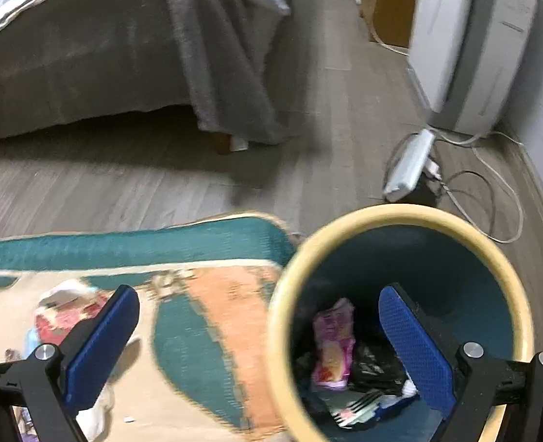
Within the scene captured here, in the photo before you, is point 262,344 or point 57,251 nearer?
point 262,344

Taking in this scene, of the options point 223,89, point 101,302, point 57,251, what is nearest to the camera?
point 101,302

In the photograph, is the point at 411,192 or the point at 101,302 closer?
the point at 101,302

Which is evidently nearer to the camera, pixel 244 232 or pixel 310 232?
pixel 244 232

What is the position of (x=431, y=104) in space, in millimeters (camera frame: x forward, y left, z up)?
(752, -480, 340)

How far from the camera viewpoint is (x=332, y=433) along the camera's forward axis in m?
0.328

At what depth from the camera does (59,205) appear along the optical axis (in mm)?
637

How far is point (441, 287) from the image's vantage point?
31.6cm

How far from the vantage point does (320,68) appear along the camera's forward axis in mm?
972

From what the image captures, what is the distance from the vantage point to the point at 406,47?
3.662 ft

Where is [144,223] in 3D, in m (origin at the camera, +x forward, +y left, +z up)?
(0.602, 0.273, -0.008)

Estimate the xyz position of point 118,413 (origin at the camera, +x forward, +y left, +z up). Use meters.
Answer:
(0.199, 0.133, -0.173)

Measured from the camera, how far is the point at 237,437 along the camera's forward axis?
187mm

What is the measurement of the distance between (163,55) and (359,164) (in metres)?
0.500

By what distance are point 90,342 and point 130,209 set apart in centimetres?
61.4

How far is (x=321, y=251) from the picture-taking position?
10.11 inches

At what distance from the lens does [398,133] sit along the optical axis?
75.5 cm

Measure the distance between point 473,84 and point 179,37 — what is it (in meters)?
0.748

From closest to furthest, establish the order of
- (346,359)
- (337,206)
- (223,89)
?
(346,359)
(223,89)
(337,206)

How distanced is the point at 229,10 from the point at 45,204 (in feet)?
2.196

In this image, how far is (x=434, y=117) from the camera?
75.3cm

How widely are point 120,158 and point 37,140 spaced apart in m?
0.461

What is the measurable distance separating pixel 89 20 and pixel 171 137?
39.3 centimetres
